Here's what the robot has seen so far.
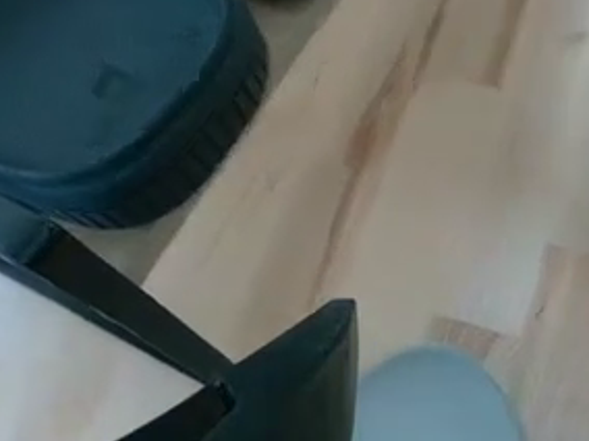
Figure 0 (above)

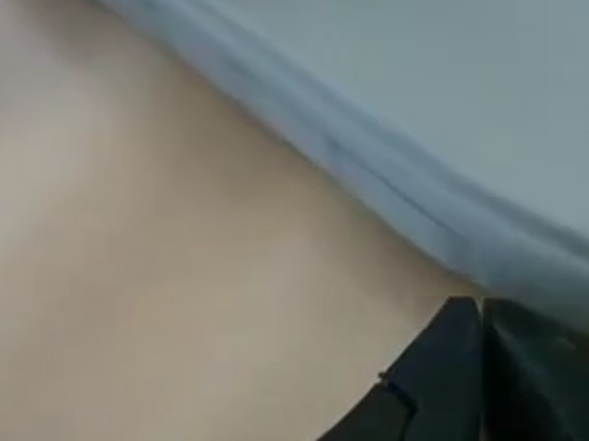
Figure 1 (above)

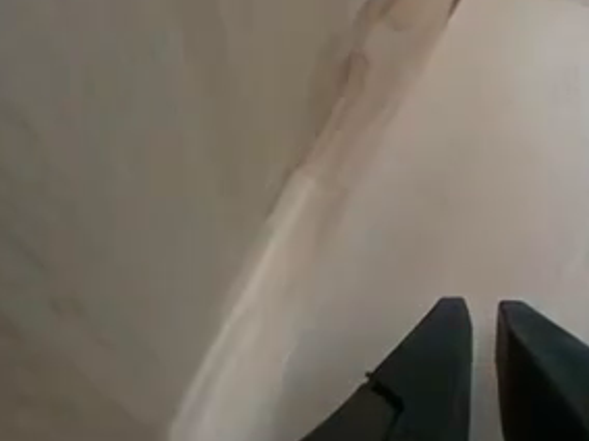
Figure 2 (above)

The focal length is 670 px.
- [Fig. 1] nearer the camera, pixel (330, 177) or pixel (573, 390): pixel (573, 390)
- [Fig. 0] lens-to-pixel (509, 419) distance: 25.0 centimetres
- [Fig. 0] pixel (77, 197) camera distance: 33.6 centimetres
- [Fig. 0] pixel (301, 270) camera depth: 32.9 centimetres
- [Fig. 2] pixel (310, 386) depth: 12.9 centimetres
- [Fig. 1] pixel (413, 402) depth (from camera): 6.9 centimetres
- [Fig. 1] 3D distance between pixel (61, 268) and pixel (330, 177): 4.9 centimetres
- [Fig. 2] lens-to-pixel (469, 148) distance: 14.1 centimetres
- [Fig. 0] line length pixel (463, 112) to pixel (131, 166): 16.6 centimetres
